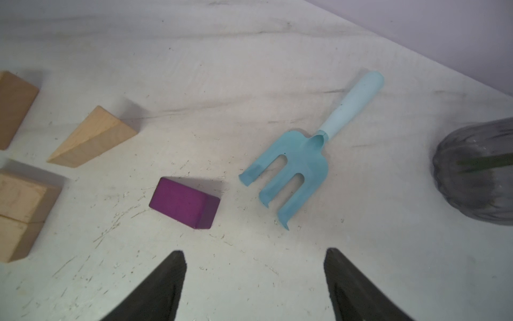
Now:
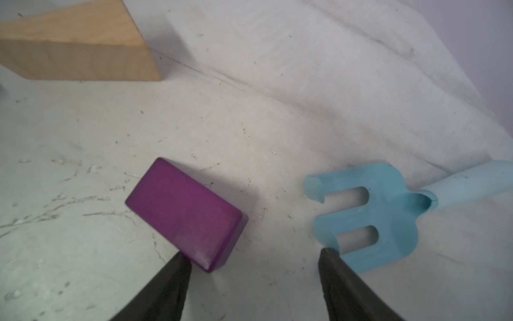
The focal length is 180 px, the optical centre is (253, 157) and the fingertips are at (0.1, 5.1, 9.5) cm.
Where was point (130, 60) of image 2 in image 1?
[118, 132]
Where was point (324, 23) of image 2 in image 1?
[219, 43]
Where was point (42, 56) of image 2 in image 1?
[79, 153]
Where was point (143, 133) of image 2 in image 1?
[141, 165]
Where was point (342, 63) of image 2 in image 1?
[241, 62]
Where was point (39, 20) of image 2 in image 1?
[72, 137]
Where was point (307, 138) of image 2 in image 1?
[235, 120]
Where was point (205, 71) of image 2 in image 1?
[159, 114]
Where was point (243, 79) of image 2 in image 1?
[182, 107]
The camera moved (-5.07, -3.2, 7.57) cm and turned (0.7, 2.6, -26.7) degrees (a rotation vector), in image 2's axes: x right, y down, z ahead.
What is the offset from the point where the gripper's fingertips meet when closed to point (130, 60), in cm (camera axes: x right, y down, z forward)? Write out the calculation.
In image 1: (118, 132)
Lens distortion: small, but non-square pixels can throw off triangulation
Depth by eye ≈ 9.5 cm
Right of the camera ≈ -6.5 cm
Down from the camera ≈ -4.7 cm
Offset = (right, down, depth) - fingertips = (-6.5, -4.7, 9.5) - (0.1, 5.1, 9.5) = (-6.6, -9.8, 0.0) cm
Would the fingertips close on that exact spot? no
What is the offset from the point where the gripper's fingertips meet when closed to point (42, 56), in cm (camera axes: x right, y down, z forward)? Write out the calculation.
In image 1: (79, 153)
Lens distortion: small
With the camera's turn undone = (79, 153) rotated by (-0.7, -2.6, 26.7) degrees = (84, 72)
Shift in x = 84 - 42 = 42 px
Pixels from centre = 84 - 253 = -169 px
Depth = (focal length × move right - pixels from centre × move ahead) / shift = (180 × (-5.07) - (-169) × 7.57) / 42 = (-912.6 - (-1279.33)) / 42 = 366.73 / 42 = 8.7 cm
Right of the camera ≈ -10.3 cm
Down from the camera ≈ -4.6 cm
Offset = (right, down, depth) - fingertips = (-10.3, -4.6, 8.7) - (0.1, 5.1, 9.5) = (-10.4, -9.7, -0.8) cm
Would the fingertips close on that exact spot? no
